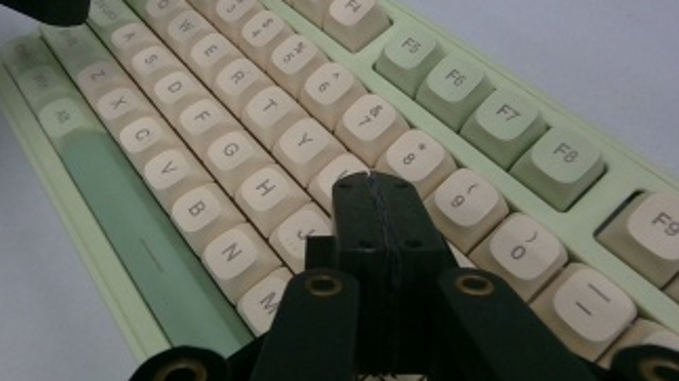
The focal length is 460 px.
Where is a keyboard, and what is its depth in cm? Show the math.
Location: (251, 81)
Endpoints: (15, 128), (677, 181)
Apparent span = √((677 − 15)² + (181 − 128)²) = 664 px
Physical span ≈ 22.0 cm
Distance from the camera = focal length × physical span ÷ apparent span = 460 × 22.0 ÷ 664 = 15.2 cm
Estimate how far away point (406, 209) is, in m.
0.088
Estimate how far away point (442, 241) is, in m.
0.079
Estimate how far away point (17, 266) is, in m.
0.168
